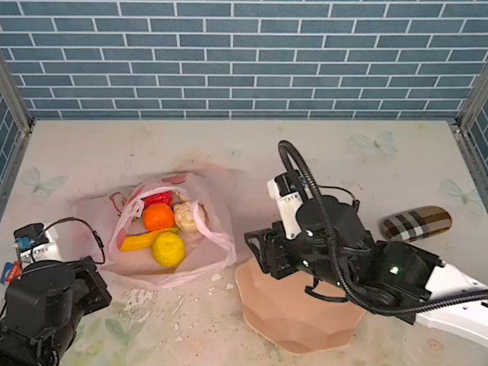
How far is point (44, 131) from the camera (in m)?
1.229
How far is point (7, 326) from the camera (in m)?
0.502
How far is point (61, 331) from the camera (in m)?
0.546
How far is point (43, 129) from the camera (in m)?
1.231
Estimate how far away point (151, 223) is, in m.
0.983
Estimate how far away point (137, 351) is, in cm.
85.7
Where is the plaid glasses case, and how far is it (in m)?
(414, 223), 0.992 m
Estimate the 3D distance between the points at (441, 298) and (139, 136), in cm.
88.1
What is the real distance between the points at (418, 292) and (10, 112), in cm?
108.4
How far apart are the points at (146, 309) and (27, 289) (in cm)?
44.5
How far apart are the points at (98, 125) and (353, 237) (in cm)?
86.2
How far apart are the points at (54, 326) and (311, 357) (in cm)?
50.6
